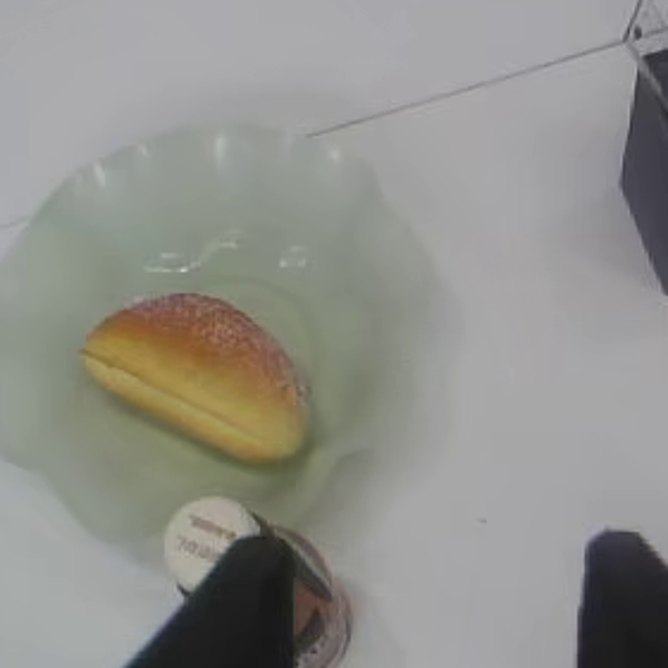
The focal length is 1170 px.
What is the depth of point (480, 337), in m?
0.60
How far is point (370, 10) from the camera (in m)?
0.69
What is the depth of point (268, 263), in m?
0.62
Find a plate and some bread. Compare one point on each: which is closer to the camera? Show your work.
Plate: pixel (258, 218), depth: about 61.3 cm
Bread: pixel (180, 354), depth: about 53.4 cm
Depths: 53.4 < 61.3
Answer: bread
